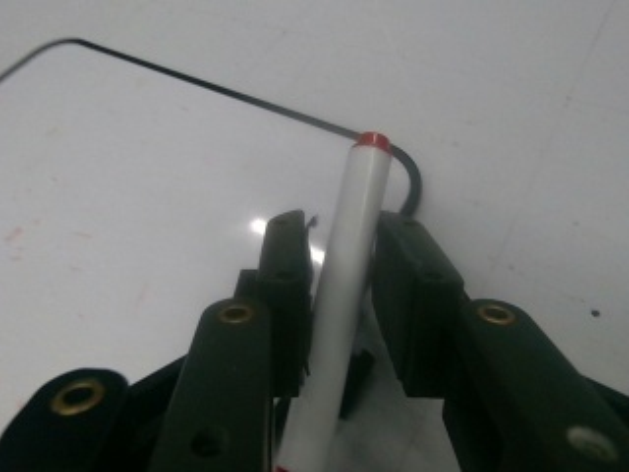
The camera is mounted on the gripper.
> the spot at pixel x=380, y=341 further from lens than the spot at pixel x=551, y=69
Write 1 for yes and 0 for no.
0
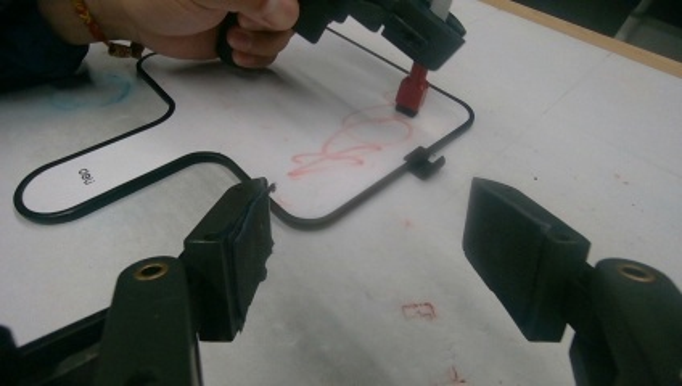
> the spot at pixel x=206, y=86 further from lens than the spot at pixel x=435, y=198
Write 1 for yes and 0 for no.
1
